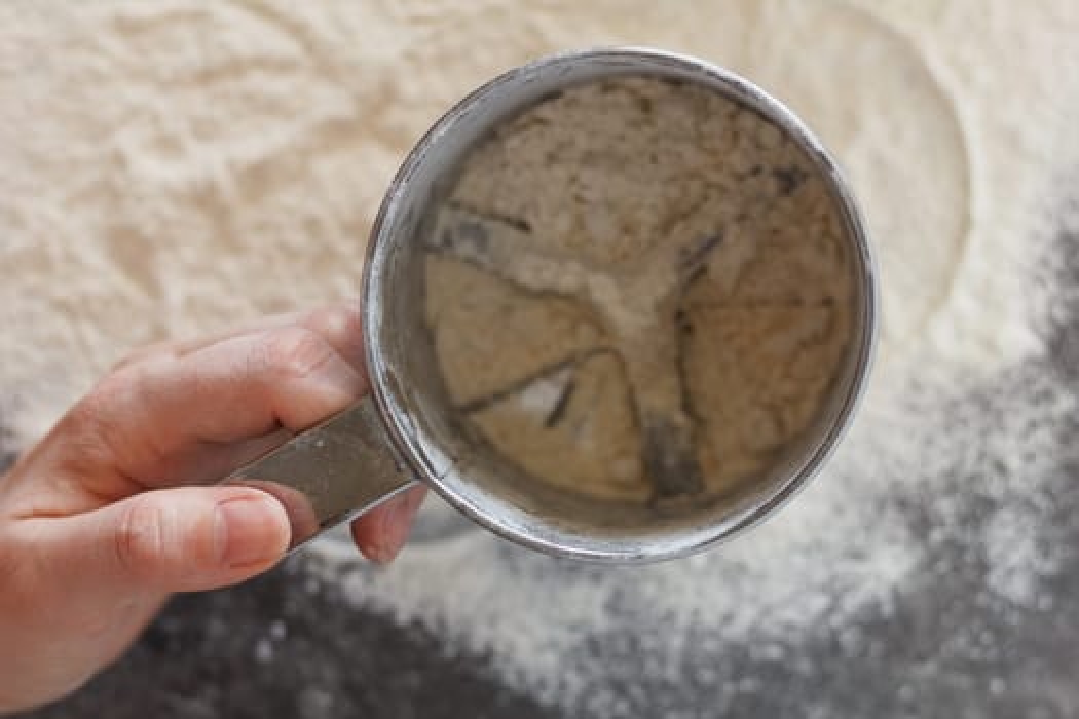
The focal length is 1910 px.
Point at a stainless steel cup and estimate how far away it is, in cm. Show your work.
Location: (420, 393)
Opposite edges: (284, 498), (839, 183)
Size in pixels = √((839 − 284)² + (498 − 183)²) = 638 px
Actual size ≈ 12.8 cm
Depth = focal length × actual size ÷ size in pixels = 1910 × 12.8 ÷ 638 = 38.3 cm
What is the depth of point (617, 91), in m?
0.413
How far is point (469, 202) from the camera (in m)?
0.421
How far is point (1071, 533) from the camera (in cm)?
47.3
